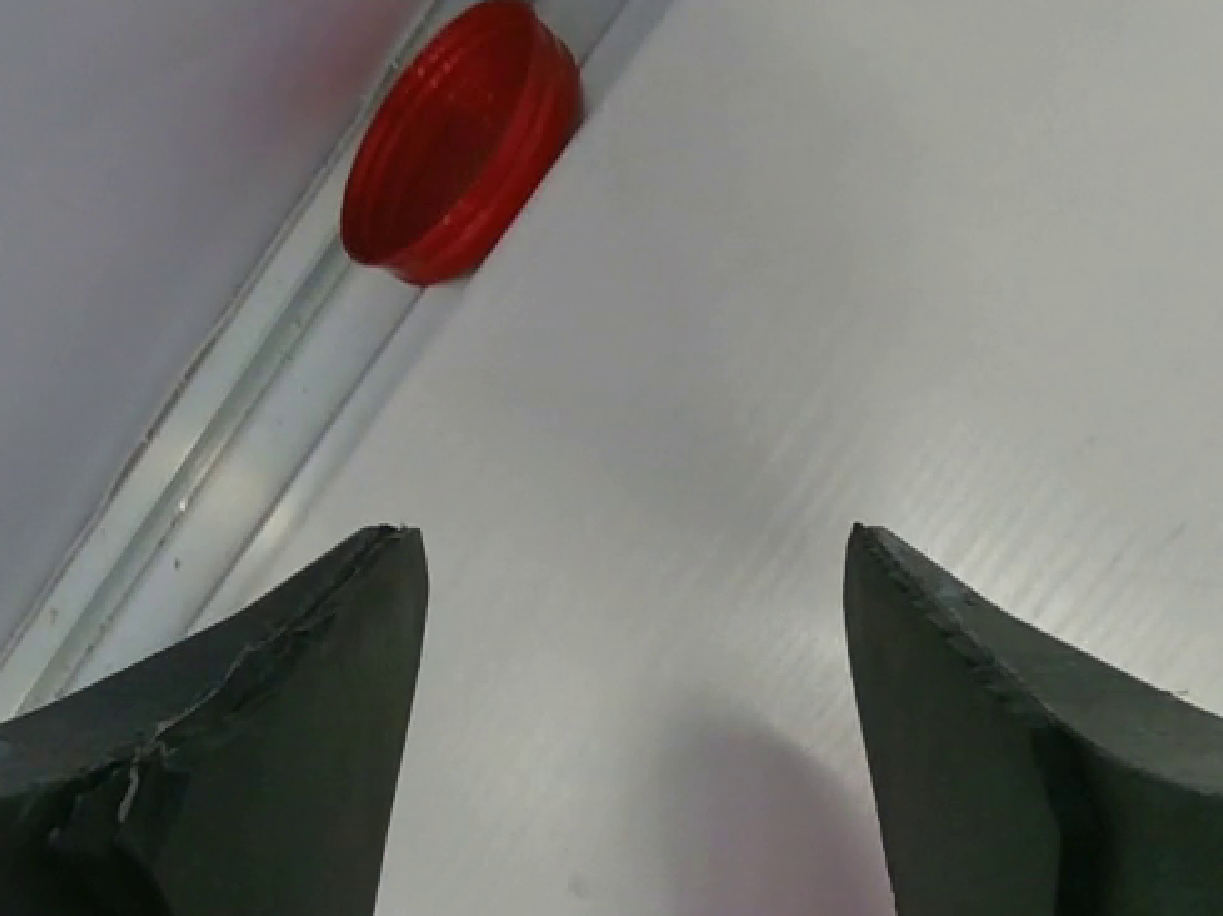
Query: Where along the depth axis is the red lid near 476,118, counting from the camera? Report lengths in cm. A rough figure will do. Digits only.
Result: 22
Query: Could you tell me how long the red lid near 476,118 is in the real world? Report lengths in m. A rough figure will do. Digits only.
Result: 0.06
